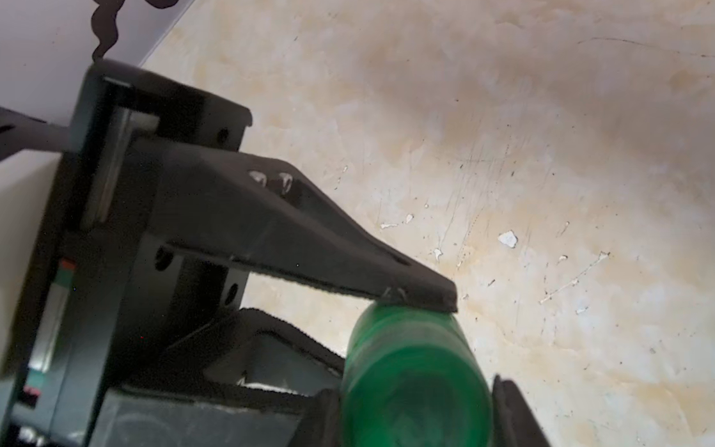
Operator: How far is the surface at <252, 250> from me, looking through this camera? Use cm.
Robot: Approximately 10.5 centimetres
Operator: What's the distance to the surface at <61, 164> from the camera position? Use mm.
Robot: Approximately 107 millimetres
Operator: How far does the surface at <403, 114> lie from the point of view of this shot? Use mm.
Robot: Approximately 372 millimetres
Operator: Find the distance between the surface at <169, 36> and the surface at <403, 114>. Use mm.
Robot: Approximately 317 millimetres
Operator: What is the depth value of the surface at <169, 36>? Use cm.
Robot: Approximately 51.3 centimetres
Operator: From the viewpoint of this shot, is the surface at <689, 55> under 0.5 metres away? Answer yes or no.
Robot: Yes
